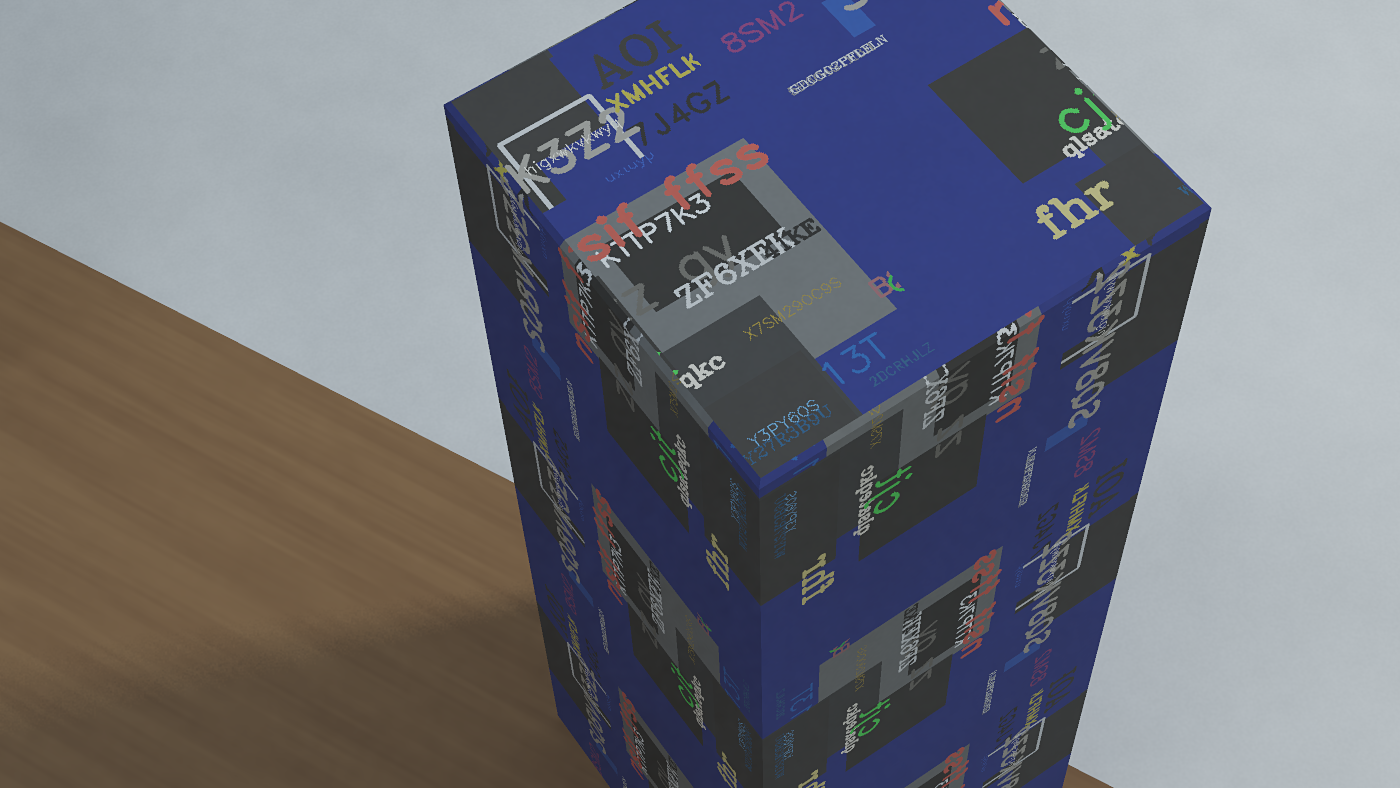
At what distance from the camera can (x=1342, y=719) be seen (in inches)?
18.84

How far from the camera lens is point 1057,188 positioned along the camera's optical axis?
30.5 cm

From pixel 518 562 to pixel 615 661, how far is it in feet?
0.321

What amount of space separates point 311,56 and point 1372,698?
285 millimetres

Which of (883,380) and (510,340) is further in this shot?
(510,340)

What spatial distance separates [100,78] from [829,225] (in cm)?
31.9

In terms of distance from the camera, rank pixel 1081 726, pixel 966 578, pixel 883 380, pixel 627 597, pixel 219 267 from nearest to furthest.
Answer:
pixel 883 380 < pixel 966 578 < pixel 627 597 < pixel 1081 726 < pixel 219 267

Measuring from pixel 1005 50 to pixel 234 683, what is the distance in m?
0.241

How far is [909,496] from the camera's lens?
1.028 feet

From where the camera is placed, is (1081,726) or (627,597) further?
(1081,726)

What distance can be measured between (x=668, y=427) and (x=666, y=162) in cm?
3.4

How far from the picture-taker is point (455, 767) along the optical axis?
0.477 m

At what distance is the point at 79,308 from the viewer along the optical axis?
538 mm

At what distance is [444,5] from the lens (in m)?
0.584

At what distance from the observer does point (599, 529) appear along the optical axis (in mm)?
366

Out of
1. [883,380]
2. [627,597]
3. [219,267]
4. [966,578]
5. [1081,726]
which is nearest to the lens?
[883,380]

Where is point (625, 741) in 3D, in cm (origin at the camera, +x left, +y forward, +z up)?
(1.3, 43.5, -6.3)

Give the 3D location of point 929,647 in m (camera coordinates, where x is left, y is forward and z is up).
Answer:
(-0.034, 0.360, -0.038)

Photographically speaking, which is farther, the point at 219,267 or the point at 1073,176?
the point at 219,267

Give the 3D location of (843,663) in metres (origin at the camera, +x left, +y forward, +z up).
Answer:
(-0.021, 0.343, -0.039)

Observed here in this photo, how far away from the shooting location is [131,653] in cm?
49.2

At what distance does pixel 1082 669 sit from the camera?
41.6cm

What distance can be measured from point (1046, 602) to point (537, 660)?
0.468ft
